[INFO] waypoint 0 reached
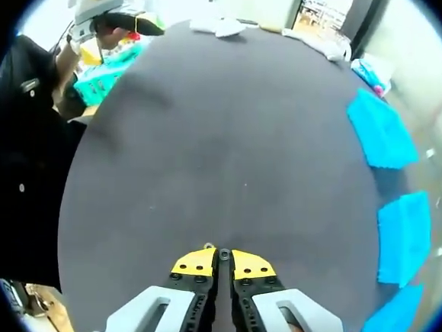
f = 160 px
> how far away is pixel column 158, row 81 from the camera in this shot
Somewhere near 20.1 centimetres.
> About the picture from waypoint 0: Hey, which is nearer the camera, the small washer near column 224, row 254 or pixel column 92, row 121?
The small washer near column 224, row 254 is in front.
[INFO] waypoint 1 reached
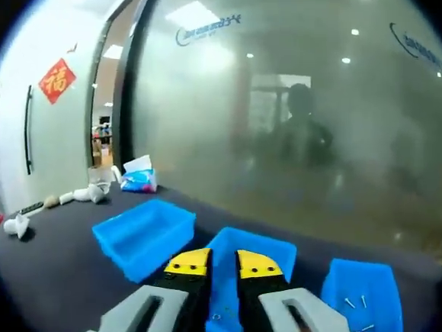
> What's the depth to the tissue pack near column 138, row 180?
It's 45.7 centimetres away.
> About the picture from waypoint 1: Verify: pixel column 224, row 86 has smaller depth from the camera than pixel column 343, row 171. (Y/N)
N.
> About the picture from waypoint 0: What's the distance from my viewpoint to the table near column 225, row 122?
About 17.2 centimetres.
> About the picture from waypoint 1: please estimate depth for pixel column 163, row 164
Pixel column 163, row 164 sits about 54.1 centimetres away.
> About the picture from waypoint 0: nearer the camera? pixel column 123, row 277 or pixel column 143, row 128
It's pixel column 123, row 277.
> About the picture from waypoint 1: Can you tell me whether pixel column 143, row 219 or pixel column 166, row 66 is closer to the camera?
Pixel column 143, row 219, it seems.
